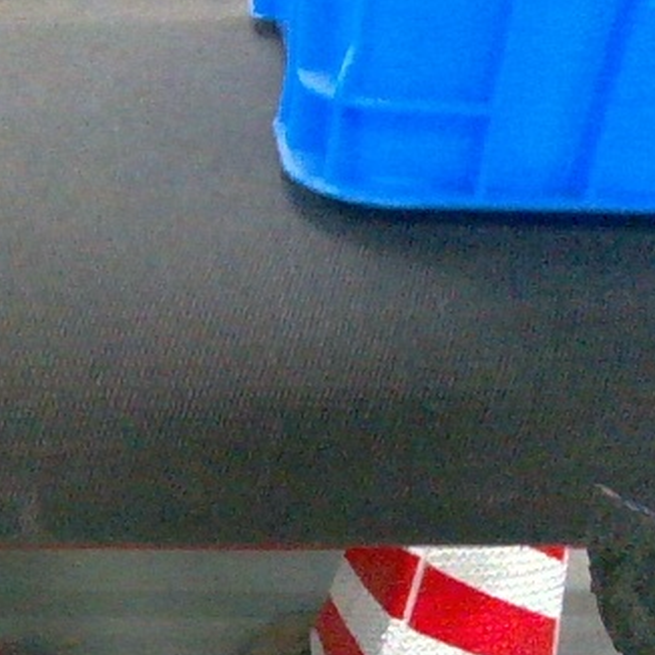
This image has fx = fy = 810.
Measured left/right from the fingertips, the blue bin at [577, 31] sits nine centimetres to the right.
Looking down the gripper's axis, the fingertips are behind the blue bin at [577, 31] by sixteen centimetres.
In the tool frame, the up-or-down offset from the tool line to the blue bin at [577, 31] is three centimetres up.
